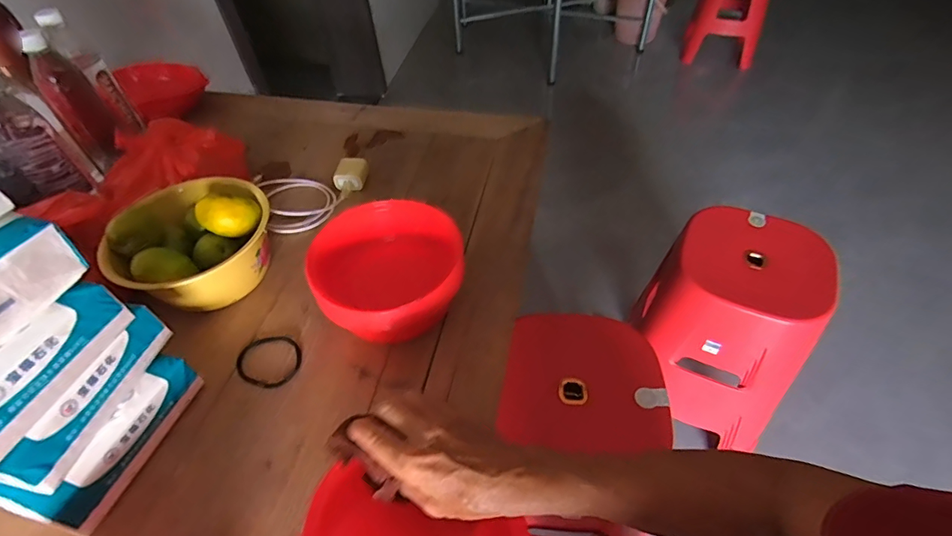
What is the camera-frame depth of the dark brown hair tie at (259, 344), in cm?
51.9
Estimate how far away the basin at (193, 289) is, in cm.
57.0
